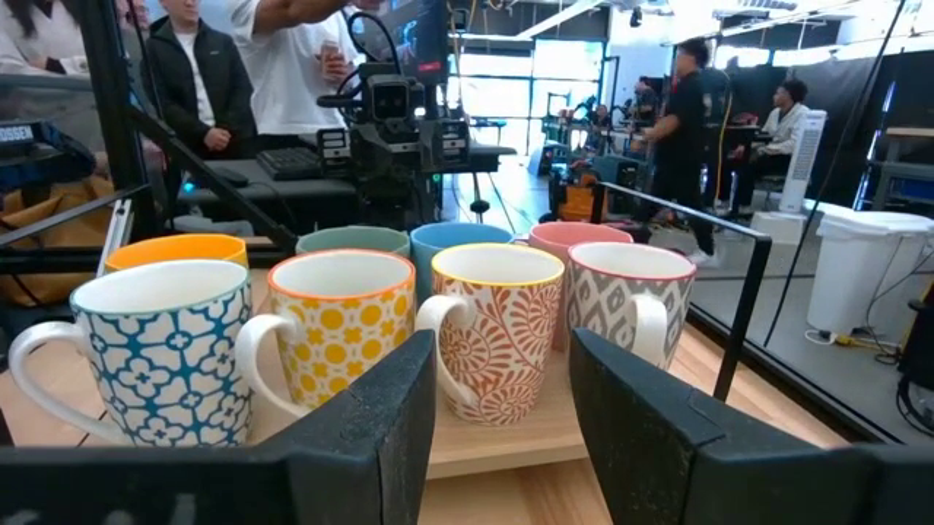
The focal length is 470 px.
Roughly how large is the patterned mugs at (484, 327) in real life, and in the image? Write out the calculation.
Actual span ~ 12.8 cm
Edges: (461, 418), (506, 244)
Apparent span = sqrt((506 - 461)**2 + (418 - 244)**2) = 180 px
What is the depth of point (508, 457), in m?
0.303
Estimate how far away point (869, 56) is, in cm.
416.4
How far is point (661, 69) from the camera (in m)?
5.297
